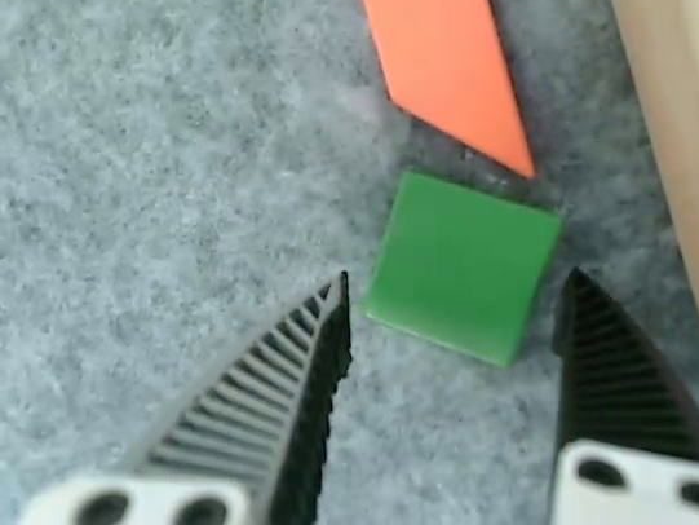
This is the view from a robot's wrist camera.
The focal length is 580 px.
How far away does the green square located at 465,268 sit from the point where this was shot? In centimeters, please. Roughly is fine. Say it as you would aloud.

thirteen centimetres

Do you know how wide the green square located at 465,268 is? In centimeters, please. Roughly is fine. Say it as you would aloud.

four centimetres

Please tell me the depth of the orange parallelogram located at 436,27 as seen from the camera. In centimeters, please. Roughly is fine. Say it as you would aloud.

twelve centimetres

